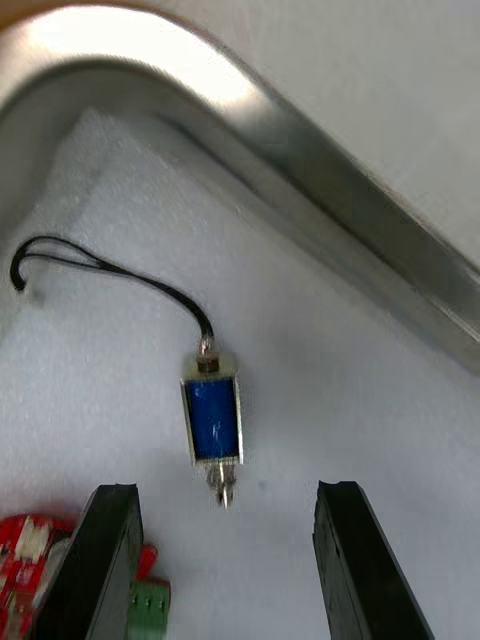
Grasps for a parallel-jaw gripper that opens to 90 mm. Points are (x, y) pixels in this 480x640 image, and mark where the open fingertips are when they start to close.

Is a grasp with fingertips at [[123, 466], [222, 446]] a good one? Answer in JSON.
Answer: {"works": false, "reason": "finger_hits_object"}

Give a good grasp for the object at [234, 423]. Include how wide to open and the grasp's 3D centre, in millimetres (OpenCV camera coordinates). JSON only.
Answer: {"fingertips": [[149, 404], [276, 387]], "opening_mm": 39, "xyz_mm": [-5, 26, 119]}

